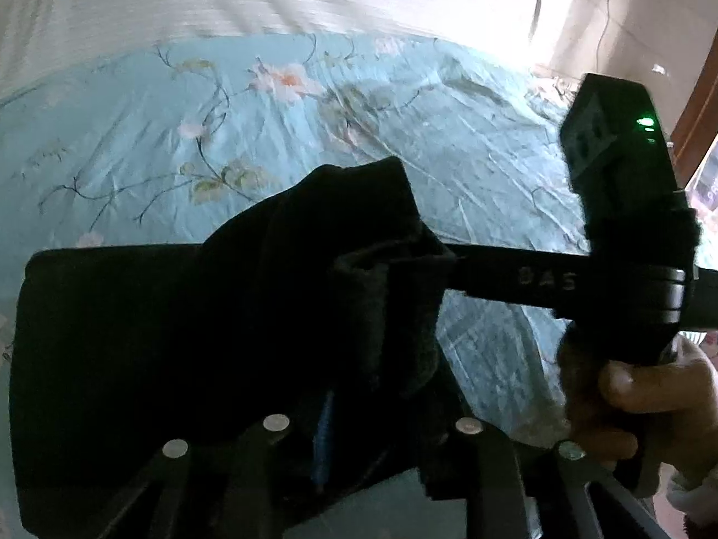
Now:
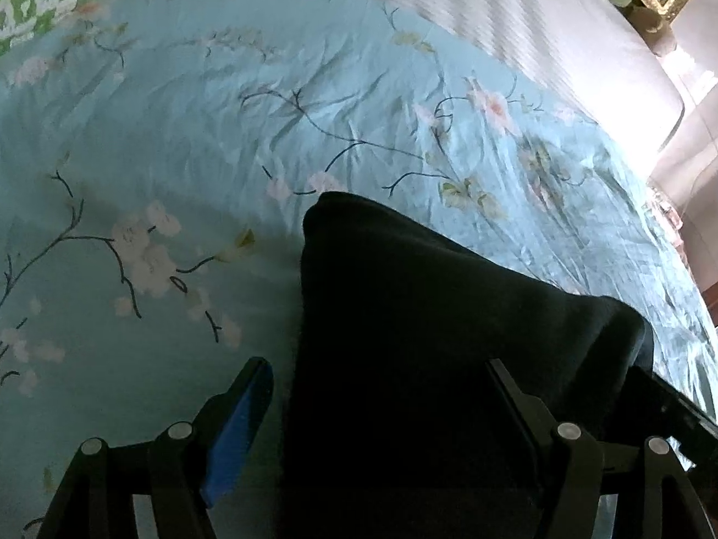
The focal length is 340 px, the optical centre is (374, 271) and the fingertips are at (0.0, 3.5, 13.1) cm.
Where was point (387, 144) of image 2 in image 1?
[144, 179]
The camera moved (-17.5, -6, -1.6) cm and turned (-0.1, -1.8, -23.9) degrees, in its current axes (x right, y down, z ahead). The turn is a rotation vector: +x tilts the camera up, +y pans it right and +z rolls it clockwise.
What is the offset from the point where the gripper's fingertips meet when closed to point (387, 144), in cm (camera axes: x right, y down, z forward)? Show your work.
In image 1: (144, 179)
Lens distortion: too large to triangulate
Depth ≈ 29.4 cm
Right of the camera ≈ 1.2 cm
Down from the camera ≈ -11.6 cm
From the fingertips = (right, down, depth) - fingertips = (1.2, -11.6, 29.4) - (0.0, 3.5, 13.1) = (1.2, -15.1, 16.3) cm
Between the fingers? no
